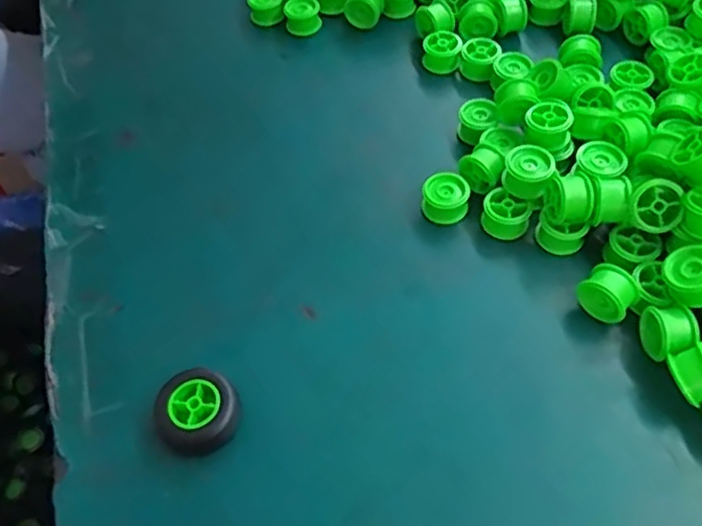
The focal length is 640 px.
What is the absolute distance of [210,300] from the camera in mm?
443

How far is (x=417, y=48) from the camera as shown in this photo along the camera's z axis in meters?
0.586

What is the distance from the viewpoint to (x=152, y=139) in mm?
531

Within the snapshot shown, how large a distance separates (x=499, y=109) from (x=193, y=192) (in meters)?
0.247

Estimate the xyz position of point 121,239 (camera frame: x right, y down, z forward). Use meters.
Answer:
(-0.172, -0.017, 0.477)

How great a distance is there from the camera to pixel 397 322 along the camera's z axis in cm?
43.2

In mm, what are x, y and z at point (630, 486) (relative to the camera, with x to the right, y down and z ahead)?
(161, 129, 367)

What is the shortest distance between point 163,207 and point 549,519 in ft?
1.137

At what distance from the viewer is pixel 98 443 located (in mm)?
387

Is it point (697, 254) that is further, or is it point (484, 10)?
point (484, 10)

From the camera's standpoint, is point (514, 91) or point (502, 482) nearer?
point (502, 482)

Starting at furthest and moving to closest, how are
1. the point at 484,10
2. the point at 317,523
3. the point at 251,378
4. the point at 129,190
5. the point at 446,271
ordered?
the point at 484,10 > the point at 129,190 > the point at 446,271 > the point at 251,378 > the point at 317,523

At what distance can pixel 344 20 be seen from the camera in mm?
620

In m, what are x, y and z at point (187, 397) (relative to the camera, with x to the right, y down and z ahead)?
(-0.098, 0.080, 0.381)

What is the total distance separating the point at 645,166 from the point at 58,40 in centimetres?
54.8

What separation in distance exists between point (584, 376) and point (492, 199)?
0.444ft

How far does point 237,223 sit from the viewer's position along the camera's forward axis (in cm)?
47.2

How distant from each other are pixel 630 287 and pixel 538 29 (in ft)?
1.001

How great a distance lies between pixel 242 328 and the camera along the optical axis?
1.422ft

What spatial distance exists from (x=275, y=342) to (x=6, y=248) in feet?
2.199

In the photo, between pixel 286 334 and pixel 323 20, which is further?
pixel 323 20

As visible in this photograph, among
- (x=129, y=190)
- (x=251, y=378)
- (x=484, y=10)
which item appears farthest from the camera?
(x=484, y=10)

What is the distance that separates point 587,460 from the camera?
1.242 ft
